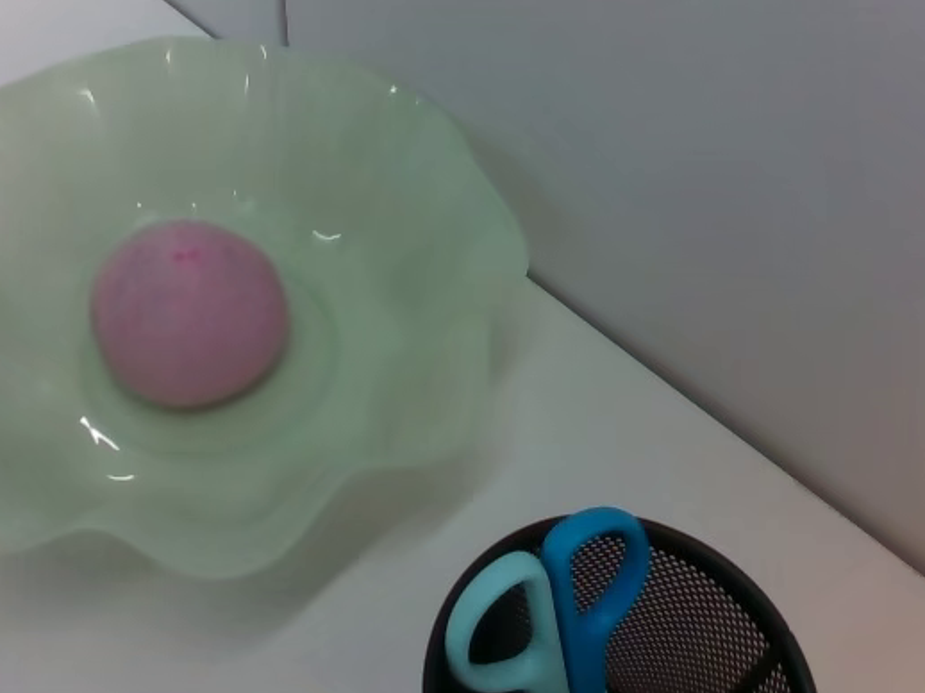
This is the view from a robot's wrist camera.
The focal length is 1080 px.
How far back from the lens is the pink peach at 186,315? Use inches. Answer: about 13.8 in
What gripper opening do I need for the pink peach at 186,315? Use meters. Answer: about 0.063 m
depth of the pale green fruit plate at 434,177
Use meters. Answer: about 0.395 m
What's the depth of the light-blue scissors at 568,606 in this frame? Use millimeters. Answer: about 238 mm
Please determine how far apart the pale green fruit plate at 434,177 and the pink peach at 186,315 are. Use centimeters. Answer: about 10.5 cm
